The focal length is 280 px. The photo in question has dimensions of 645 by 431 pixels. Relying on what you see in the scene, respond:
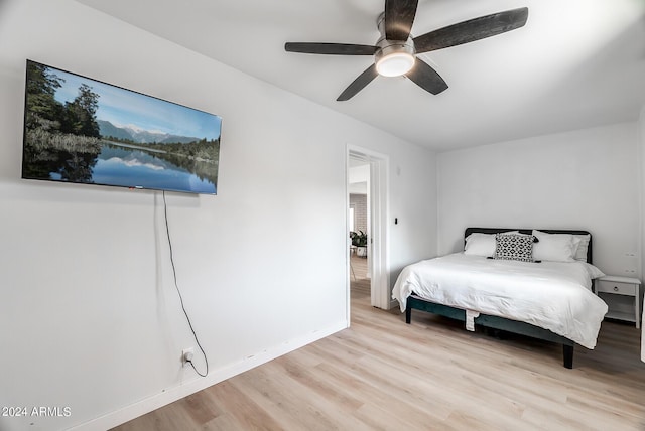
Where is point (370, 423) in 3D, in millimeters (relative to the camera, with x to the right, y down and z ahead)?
(296, 1285, 1715)

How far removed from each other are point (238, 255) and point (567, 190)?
451 centimetres

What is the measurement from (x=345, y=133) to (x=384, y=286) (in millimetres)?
2163

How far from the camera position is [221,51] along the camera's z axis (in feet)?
6.78

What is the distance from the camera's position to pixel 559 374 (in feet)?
7.43

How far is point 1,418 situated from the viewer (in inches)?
54.1

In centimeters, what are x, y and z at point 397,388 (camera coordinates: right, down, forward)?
(56, 129, 207)

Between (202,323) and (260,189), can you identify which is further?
(260,189)

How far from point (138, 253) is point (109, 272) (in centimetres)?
18

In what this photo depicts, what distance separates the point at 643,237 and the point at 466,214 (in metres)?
2.03

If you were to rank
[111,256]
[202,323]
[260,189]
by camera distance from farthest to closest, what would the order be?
1. [260,189]
2. [202,323]
3. [111,256]

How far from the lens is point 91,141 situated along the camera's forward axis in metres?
1.52

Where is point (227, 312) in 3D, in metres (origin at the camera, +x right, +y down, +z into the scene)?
(-0.76, 0.78, 2.21)

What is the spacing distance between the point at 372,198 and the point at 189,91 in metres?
2.68

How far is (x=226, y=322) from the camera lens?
2207 mm

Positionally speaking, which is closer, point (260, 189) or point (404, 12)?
point (404, 12)

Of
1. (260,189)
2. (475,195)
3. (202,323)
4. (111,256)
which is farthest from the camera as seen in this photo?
(475,195)

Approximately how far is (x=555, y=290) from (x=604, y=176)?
2417 millimetres

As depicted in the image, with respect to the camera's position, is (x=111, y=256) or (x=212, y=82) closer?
(x=111, y=256)

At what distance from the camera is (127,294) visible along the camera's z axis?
175cm

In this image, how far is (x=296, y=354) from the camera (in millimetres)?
2592

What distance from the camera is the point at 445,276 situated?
3.01m

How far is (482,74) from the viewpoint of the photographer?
2.32m
